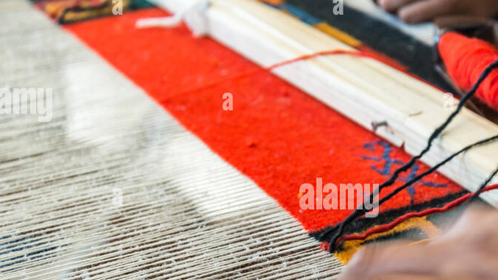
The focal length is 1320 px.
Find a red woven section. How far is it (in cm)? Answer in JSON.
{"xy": [256, 115], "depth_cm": 89.3}
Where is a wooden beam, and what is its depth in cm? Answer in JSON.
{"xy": [359, 89], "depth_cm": 86.6}
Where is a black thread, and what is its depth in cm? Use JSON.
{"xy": [427, 145], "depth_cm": 80.0}
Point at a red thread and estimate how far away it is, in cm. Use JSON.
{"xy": [444, 206], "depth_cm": 76.2}
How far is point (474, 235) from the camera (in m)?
0.629
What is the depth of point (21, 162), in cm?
83.7
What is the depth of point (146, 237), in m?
0.747
